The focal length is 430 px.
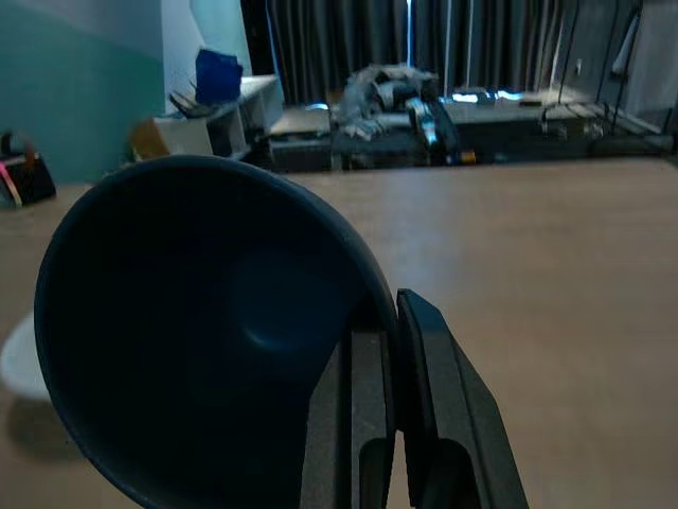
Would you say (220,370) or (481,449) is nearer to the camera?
(481,449)

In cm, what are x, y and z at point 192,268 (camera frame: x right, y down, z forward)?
(-4.5, 0.6, 13.8)

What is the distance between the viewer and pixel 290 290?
5.62 inches

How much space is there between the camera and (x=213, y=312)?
0.146m

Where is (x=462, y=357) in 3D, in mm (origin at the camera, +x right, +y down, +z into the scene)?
(24, 20, 82)

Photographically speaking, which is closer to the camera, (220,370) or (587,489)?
(220,370)

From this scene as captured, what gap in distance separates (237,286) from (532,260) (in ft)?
1.136

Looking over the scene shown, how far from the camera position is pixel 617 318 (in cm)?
33.1

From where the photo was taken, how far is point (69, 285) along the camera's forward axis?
0.353 ft

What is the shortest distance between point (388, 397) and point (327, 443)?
0.041 ft

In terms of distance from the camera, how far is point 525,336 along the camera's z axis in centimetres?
32.3

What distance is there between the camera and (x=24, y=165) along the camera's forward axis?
700 mm

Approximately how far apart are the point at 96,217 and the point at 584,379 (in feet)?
0.976

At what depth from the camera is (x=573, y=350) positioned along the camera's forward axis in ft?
1.004

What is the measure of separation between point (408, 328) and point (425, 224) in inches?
16.78

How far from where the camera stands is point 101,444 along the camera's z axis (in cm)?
10.6

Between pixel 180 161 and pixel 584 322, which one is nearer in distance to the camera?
pixel 180 161

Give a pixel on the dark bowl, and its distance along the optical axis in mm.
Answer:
(202, 319), 145 mm
